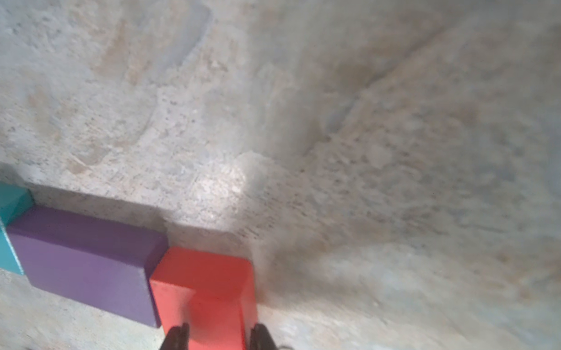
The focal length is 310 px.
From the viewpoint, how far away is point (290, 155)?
82 millimetres

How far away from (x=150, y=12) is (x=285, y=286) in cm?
8.6

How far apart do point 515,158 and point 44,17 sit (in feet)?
0.39

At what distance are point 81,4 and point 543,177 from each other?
11.1 centimetres

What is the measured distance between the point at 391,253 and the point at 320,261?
1.9cm

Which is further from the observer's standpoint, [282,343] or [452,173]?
[282,343]

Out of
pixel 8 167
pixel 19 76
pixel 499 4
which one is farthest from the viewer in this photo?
pixel 8 167

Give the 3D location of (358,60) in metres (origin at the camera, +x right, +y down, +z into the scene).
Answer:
(0.016, -0.022, 0.068)

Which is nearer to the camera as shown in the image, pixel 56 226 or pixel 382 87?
pixel 382 87

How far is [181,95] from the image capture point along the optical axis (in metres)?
0.08

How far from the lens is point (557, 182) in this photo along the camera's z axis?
0.07m

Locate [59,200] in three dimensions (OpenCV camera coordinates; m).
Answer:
(-0.086, 0.010, 0.106)

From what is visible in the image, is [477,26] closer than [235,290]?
Yes

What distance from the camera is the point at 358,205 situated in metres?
0.09

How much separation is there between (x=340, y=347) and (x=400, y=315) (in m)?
0.03

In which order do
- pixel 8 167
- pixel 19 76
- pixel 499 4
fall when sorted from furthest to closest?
pixel 8 167 → pixel 19 76 → pixel 499 4

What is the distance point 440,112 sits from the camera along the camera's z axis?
72mm

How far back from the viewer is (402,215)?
0.279 ft

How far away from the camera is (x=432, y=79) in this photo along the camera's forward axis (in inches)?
2.70

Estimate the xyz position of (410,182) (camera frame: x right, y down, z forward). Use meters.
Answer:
(0.029, 0.001, 0.080)

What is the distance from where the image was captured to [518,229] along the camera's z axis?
81mm

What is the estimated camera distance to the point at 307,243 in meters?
0.10

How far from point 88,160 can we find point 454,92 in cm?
10.2
